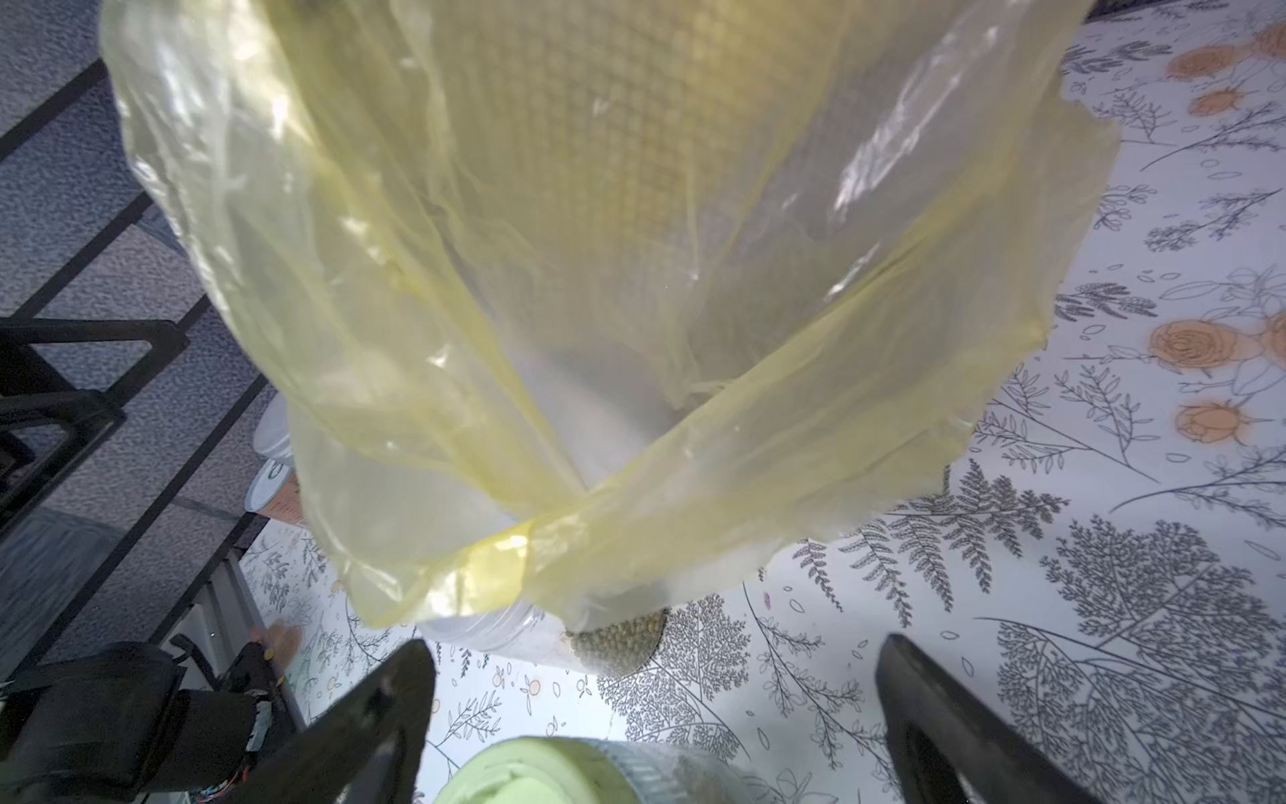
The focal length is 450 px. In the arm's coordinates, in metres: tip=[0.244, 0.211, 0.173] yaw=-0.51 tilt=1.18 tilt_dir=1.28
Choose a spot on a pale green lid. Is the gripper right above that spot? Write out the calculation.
Pale green lid: at (549, 772)
Going straight down, the gripper lands at: (820, 729)
Error right in the picture ≈ -0.047 m
Error up in the picture ≈ -0.017 m
Picture right, in the arm's axes = (cos(yaw), sin(yaw)) = (cos(-0.51), sin(-0.51)) = (0.873, -0.488)
Picture up, in the arm's axes = (-sin(yaw), cos(yaw)) = (0.488, 0.873)
Move = error right · picture right + error up · picture up = -0.047 · (0.873, -0.488) + (-0.017) · (0.488, 0.873) = (-0.049, 0.008) m
Goal = tip + move = (0.244, 0.211) + (-0.049, 0.008) = (0.195, 0.219) m
Length of the move = √((-0.049)² + 0.008²) = 0.050 m
Lined up (within 0.02 m)? 0.050 ≥ 0.02, so no
